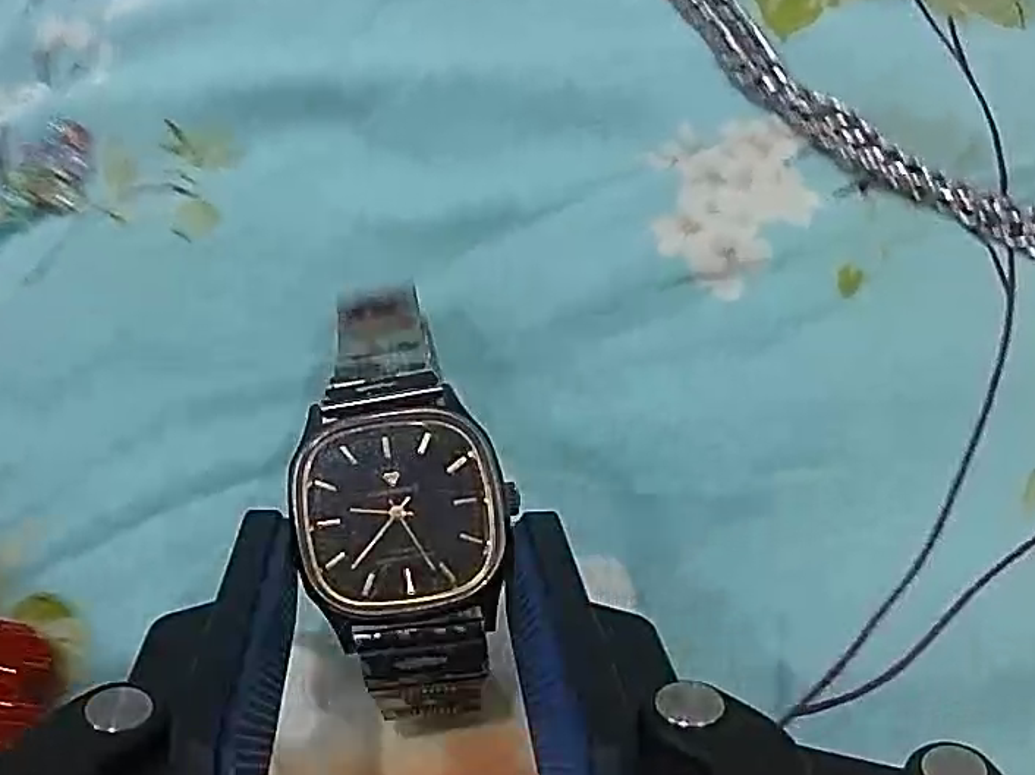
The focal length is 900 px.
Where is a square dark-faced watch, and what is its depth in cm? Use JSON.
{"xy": [403, 504], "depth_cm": 11.6}
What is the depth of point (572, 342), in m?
0.16
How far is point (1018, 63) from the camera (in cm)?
15.5
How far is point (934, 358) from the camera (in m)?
0.14
